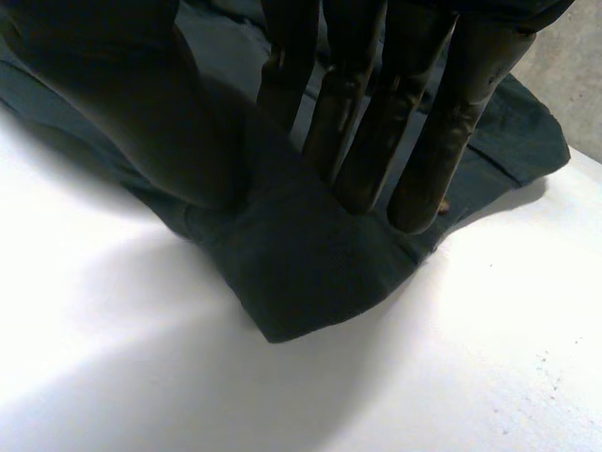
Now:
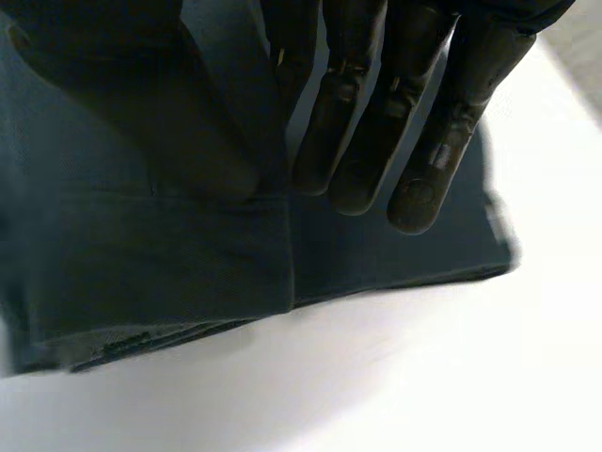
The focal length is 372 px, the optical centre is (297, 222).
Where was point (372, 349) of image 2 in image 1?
[545, 370]
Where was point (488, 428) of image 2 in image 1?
out of view
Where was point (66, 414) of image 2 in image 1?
out of view
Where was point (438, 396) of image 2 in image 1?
out of view
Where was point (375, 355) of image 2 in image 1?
[553, 377]
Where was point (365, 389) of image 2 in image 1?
[576, 429]
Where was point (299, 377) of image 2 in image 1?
[492, 435]
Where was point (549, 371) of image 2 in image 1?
out of view
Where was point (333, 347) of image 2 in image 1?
[503, 379]
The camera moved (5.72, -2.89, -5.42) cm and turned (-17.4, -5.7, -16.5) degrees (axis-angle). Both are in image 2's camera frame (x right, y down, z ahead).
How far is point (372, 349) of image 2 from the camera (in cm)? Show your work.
In image 1: (545, 370)
Lens distortion: small
With the camera's turn undone = (545, 370) rotated by (17.4, 5.7, 16.5) degrees = (538, 322)
Shift in x = 538 - 372 = 166 px
Pixels from centre = 538 - 297 = 241 px
Depth = (focal length * move right - pixels from centre * move ahead) / shift = (372 * 5.72 - 241 * (-5.42)) / 166 = (2127.84 - (-1306.22)) / 166 = 3434.06 / 166 = 20.7 cm
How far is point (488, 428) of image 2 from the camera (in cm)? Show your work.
In image 1: out of view, so can't triangulate
Estimated depth ≈ 22.5 cm
